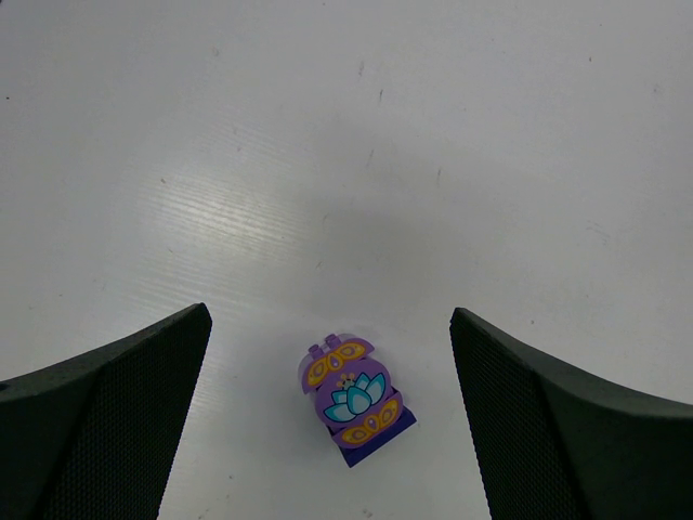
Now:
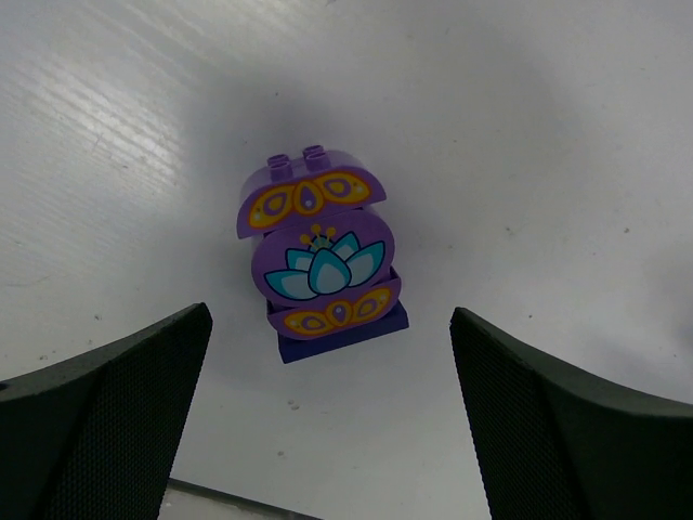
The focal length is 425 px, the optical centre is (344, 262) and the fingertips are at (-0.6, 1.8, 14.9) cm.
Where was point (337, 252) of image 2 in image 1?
[358, 386]
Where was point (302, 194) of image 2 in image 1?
[331, 360]
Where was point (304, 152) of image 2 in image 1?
[325, 339]
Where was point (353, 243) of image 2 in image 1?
[365, 378]
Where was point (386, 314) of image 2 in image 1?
[399, 417]
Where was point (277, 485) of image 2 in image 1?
out of view
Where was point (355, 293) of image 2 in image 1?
[377, 407]
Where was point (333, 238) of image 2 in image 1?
[354, 378]
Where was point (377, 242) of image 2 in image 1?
[378, 374]
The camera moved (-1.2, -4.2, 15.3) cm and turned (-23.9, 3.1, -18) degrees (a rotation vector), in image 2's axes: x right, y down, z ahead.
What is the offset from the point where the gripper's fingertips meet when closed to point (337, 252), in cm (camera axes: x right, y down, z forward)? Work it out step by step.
Match in image 1: (358, 386)
Lens distortion: small
Without the rotation = (358, 386) rotated by (23.9, -3.1, 18) degrees = (325, 203)
Parallax in y = 203 − 252 = -49 px
Pixels from centre = 203 − 262 = -59 px
Depth = (focal length × move down − pixels from centre × move ahead) ÷ parallax = (425 × (-4.2) − (-59) × 15.3) ÷ (-49) = (-1785 − (-902.7)) ÷ (-49) = -882.3 ÷ (-49) = 18.0 cm
Right of the camera = (x − centre x) × depth ÷ focal length = (337 − 344) × 18.0 ÷ 425 = -0.3 cm
Down from the camera = (y − centre y) × depth ÷ focal length = (252 − 262) × 18.0 ÷ 425 = -0.4 cm
From the fingertips = (right, down, depth) − fingertips = (-0.3, -0.4, 18.0) − (-0.6, 1.8, 14.9) = (0.3, -2.2, 3.1) cm
Would the fingertips close on that exact spot? no
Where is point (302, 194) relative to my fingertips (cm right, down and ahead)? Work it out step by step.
Match in image 1: (331, 360)
Lens distortion: small, but the point shifts too little to triangulate reliably
Depth ≈ 16.9 cm
Right of the camera = (x − centre x) × depth ÷ focal length = (302 − 344) × 16.9 ÷ 425 = -1.7 cm
Down from the camera = (y − centre y) × depth ÷ focal length = (194 − 262) × 16.9 ÷ 425 = -2.7 cm
From the fingertips = (right, down, depth) − fingertips = (-1.7, -2.7, 16.9) − (-0.6, 1.8, 14.9) = (-1.1, -4.5, 2.0) cm
Would the fingertips close on that exact spot? no
